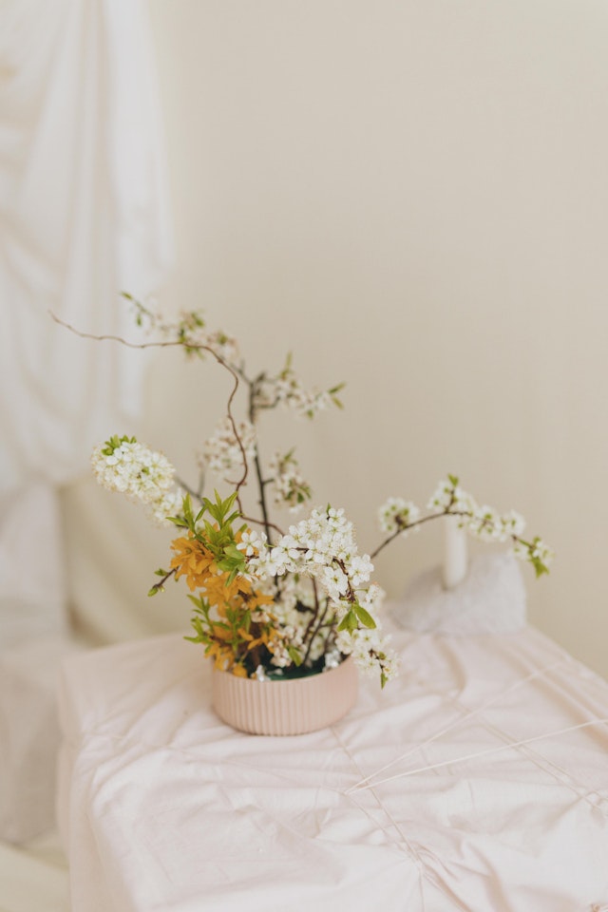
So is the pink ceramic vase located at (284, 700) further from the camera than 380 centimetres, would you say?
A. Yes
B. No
B

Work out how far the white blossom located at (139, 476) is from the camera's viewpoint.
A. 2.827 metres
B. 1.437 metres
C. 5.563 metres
B

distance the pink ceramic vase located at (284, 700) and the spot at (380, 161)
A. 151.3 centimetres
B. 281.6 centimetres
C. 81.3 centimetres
C

